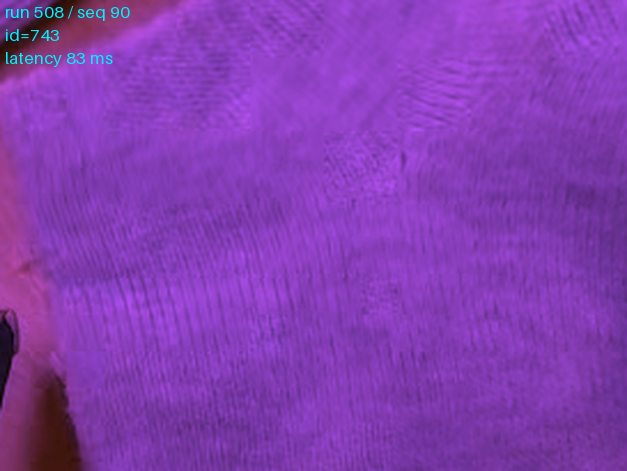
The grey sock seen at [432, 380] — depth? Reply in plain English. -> The picture puts the grey sock seen at [432, 380] at a depth of 10.1 cm.
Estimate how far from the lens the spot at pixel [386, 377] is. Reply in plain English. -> The spot at pixel [386, 377] has a depth from the camera of 10.1 cm.
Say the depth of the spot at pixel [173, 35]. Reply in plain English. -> The z-distance from the camera to the spot at pixel [173, 35] is 11.0 cm.
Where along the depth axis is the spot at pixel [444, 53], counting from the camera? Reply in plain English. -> The camera's distance to the spot at pixel [444, 53] comes out to 11.2 cm.
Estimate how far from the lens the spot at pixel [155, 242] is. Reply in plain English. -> The distance between the lens and the spot at pixel [155, 242] is 10.4 cm.
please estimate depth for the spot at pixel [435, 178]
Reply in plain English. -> The camera is separated from the spot at pixel [435, 178] by 10.6 cm.
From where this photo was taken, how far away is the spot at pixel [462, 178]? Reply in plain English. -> From where the picture was taken, the spot at pixel [462, 178] is about 10.6 cm away.
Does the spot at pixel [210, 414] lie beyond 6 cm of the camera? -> yes
